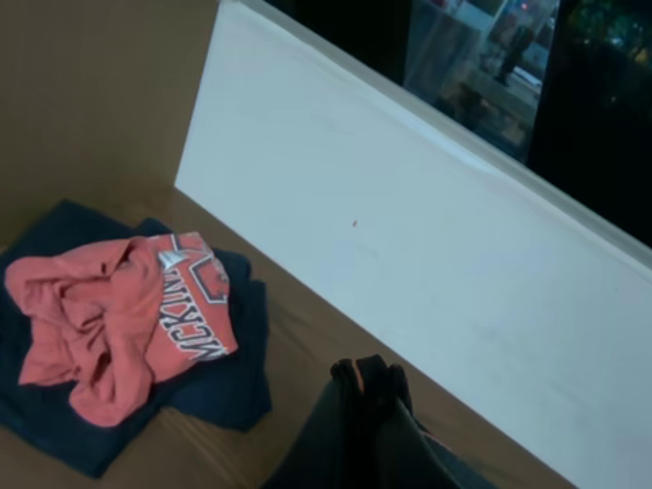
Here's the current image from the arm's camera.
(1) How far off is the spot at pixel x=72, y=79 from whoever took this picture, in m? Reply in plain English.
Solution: The spot at pixel x=72, y=79 is at a depth of 0.561 m.
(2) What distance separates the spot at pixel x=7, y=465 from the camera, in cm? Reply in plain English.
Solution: From the viewpoint of this photo, the spot at pixel x=7, y=465 is 45.3 cm away.
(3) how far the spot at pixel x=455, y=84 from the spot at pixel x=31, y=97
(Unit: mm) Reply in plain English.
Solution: The 3D distance between the spot at pixel x=455, y=84 and the spot at pixel x=31, y=97 comes to 530 mm.
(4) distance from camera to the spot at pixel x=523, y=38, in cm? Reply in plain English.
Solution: The spot at pixel x=523, y=38 appears at a camera distance of 55.0 cm.
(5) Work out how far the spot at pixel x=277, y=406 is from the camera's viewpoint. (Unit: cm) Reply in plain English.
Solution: The spot at pixel x=277, y=406 sits 61.1 cm from the camera.
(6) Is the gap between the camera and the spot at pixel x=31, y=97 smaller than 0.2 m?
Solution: no
